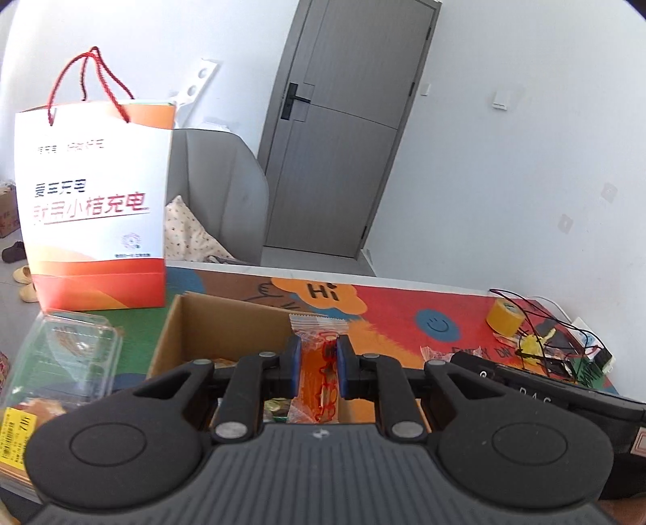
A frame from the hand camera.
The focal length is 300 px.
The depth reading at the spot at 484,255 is 109.3 centimetres.
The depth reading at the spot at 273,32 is 131.6 centimetres.
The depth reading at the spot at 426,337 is 47.9 centimetres.
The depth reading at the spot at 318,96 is 159.4 centimetres.
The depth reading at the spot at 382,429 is 6.2 centimetres.
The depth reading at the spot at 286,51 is 139.4 centimetres.
